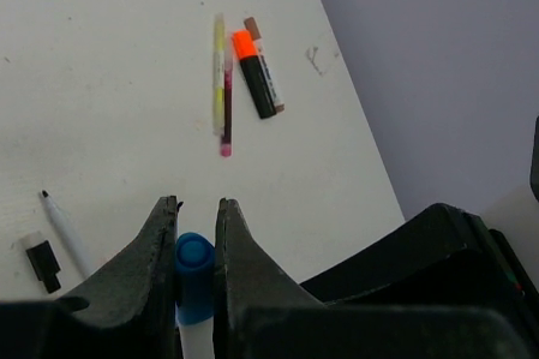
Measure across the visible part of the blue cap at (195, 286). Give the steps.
Actual size: about 2.3 cm
Edges: (195, 233), (195, 323)
Size in the image = 323 - 233 = 90 px
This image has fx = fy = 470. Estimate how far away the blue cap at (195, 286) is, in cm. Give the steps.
Distance from the camera = focal length * actual size / size in the image = 470 * 2.3 / 90 = 12.0 cm
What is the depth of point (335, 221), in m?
0.574
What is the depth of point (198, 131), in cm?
46.1
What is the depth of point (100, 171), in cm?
37.1
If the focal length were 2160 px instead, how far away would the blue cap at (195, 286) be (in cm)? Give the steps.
Distance from the camera = focal length * actual size / size in the image = 2160 * 2.3 / 90 = 55.2 cm
